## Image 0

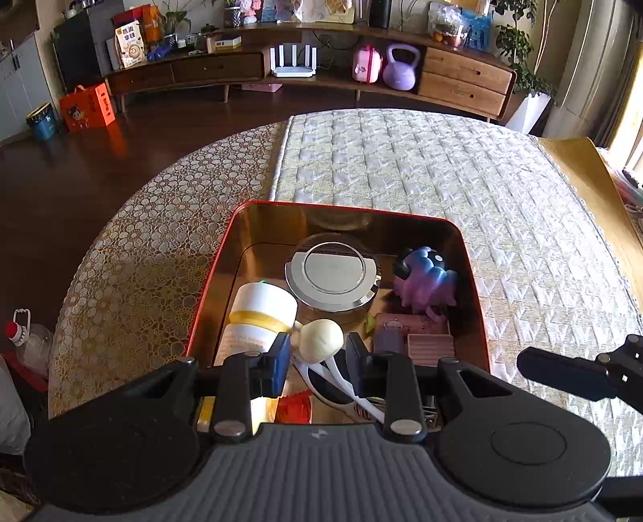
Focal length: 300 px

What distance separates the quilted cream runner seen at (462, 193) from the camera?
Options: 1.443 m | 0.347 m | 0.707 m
0.347 m
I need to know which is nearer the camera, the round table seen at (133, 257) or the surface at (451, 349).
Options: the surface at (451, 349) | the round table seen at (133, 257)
the surface at (451, 349)
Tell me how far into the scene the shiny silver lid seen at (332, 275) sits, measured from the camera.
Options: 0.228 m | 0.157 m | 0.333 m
0.228 m
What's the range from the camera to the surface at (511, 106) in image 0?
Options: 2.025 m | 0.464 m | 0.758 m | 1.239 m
1.239 m
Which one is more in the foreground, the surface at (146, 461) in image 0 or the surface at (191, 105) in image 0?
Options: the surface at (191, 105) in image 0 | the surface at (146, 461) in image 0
the surface at (146, 461) in image 0
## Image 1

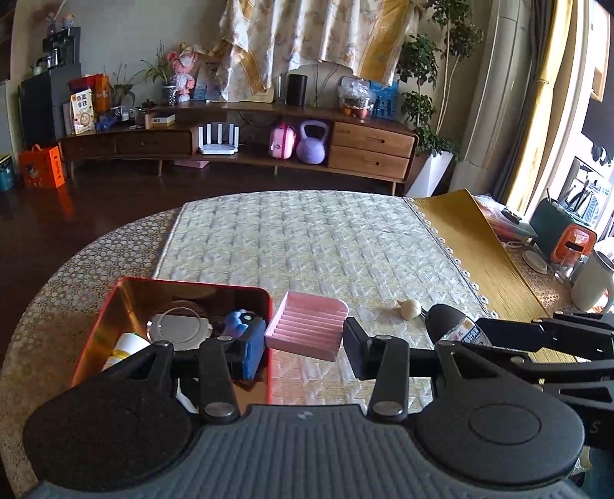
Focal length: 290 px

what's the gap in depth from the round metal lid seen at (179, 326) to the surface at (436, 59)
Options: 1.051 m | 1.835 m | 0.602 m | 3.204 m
1.051 m
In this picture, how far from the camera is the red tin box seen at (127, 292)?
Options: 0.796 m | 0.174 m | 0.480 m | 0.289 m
0.289 m
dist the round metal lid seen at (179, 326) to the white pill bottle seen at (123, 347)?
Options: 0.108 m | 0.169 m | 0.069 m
0.069 m
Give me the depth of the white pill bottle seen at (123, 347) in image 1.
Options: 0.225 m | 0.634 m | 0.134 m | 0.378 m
0.225 m
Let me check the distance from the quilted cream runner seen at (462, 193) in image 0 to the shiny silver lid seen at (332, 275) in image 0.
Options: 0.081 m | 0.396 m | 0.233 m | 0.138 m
0.233 m
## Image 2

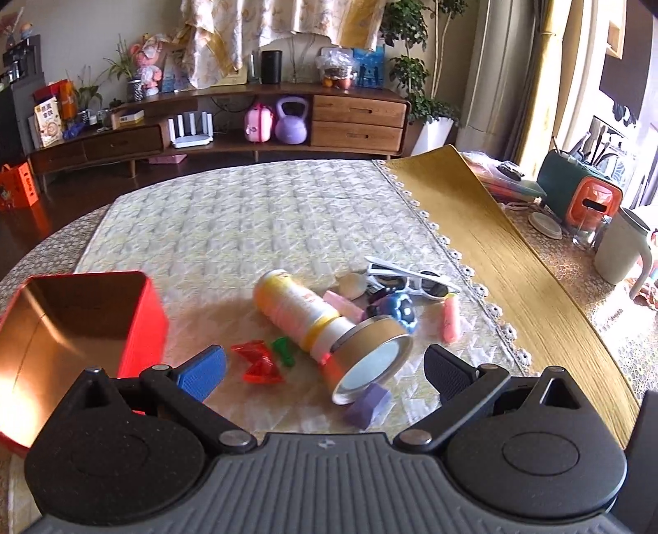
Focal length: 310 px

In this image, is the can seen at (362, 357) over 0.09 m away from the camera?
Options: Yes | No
Yes
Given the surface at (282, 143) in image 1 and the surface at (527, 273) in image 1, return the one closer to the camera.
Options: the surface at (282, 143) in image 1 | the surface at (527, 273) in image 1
the surface at (527, 273) in image 1
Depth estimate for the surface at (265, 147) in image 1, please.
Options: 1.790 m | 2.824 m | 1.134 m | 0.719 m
1.790 m
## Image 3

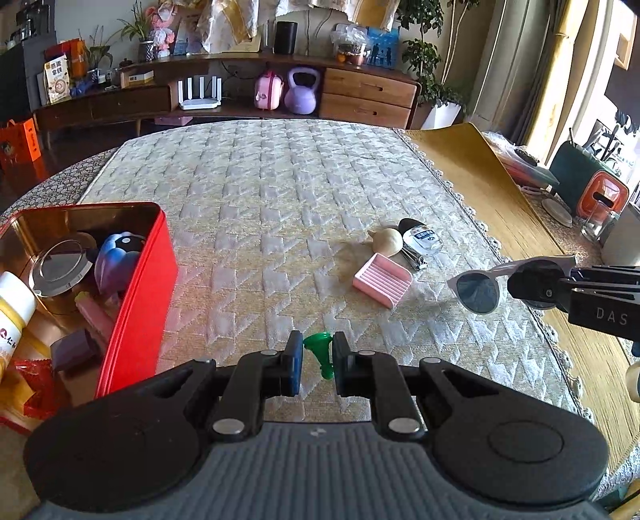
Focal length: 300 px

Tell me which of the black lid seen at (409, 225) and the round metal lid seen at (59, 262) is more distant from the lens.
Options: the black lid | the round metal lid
the black lid
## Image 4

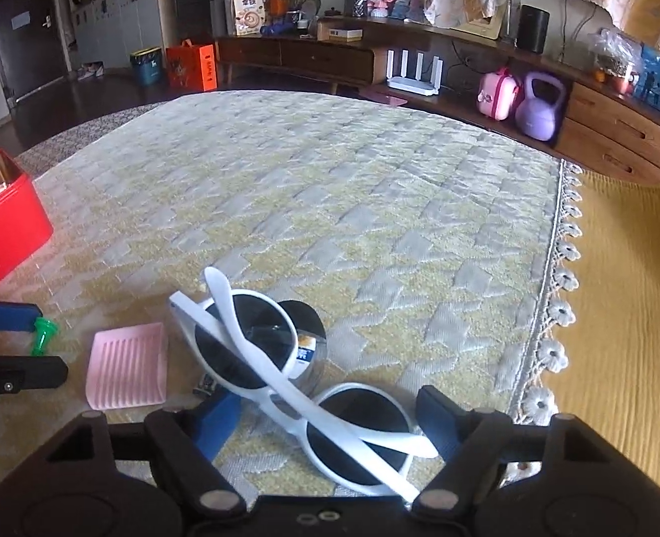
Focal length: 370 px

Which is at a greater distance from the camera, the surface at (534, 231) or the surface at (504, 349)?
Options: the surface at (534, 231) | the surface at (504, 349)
the surface at (534, 231)
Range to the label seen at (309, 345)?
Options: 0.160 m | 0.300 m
0.160 m
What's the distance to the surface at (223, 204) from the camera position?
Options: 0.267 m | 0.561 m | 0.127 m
0.267 m
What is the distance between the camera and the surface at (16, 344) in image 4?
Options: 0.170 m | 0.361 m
0.170 m
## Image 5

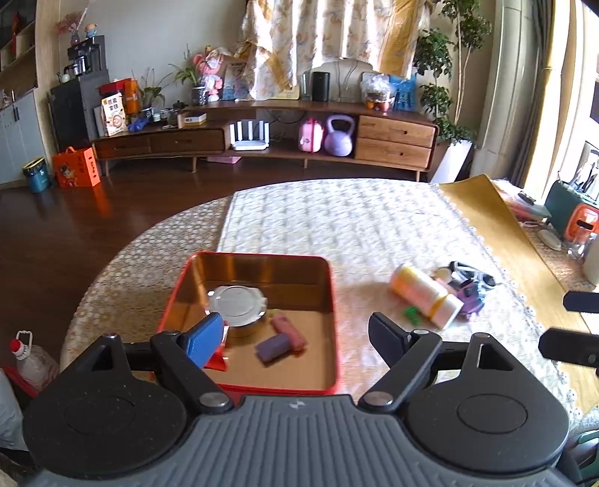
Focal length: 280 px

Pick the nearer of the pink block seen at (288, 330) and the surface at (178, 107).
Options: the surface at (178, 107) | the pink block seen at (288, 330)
the pink block seen at (288, 330)
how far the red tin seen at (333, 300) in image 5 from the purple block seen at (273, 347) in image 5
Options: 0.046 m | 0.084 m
0.084 m
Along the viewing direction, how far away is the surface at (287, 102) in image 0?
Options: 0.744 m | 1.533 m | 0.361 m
1.533 m
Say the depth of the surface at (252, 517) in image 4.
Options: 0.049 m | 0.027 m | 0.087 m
0.049 m
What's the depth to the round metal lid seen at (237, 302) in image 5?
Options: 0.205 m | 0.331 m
0.331 m
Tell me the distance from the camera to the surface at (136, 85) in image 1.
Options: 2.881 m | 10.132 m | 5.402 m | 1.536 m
1.536 m
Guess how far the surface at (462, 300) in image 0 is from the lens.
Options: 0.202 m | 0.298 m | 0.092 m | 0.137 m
0.202 m
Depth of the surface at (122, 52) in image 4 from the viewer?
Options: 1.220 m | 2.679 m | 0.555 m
2.679 m
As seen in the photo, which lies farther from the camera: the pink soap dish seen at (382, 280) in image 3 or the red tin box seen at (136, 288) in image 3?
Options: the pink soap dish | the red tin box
the pink soap dish
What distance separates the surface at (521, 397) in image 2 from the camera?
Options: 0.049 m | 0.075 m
0.075 m
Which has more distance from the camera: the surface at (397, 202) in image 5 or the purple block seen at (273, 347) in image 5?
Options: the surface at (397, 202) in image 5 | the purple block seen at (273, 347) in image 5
the surface at (397, 202) in image 5
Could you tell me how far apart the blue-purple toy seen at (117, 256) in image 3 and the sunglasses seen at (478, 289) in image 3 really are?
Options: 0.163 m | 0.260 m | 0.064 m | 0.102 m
0.260 m
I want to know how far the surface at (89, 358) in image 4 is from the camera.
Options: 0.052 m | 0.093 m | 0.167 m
0.167 m
